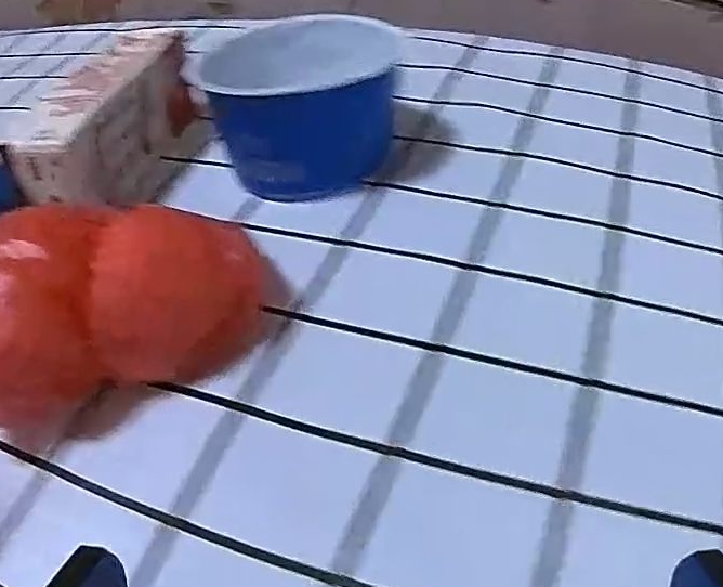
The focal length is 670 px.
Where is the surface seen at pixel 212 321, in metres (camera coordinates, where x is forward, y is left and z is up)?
(0.189, 0.043, -0.008)

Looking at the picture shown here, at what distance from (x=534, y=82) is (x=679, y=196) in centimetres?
11.2

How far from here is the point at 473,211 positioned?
0.24m

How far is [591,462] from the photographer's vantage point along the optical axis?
0.16 meters

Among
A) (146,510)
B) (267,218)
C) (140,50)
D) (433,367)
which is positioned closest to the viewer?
(146,510)

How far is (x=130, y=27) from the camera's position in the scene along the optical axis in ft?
1.48

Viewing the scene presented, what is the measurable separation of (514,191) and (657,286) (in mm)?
70

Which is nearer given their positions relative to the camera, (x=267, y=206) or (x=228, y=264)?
(x=228, y=264)

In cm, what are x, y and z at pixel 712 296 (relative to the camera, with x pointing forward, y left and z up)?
(20.3, -11.8, 0.1)

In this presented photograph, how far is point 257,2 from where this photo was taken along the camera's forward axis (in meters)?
0.48

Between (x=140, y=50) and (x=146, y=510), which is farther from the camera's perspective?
(x=140, y=50)

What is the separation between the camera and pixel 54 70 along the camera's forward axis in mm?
405

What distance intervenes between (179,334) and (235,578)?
6.9 centimetres

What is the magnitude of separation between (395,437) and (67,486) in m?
0.09

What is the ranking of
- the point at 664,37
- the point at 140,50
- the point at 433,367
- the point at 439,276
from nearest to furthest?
1. the point at 433,367
2. the point at 439,276
3. the point at 140,50
4. the point at 664,37

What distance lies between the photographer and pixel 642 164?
0.873 feet

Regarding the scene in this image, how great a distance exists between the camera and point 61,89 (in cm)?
25.1

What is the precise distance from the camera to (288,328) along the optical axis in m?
0.21

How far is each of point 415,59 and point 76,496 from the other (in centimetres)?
28.7

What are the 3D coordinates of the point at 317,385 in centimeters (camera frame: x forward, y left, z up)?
(18.8, 1.3, -2.6)

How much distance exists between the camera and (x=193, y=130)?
1.027 ft

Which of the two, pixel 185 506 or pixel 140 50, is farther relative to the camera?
pixel 140 50

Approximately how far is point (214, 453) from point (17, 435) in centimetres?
6.7
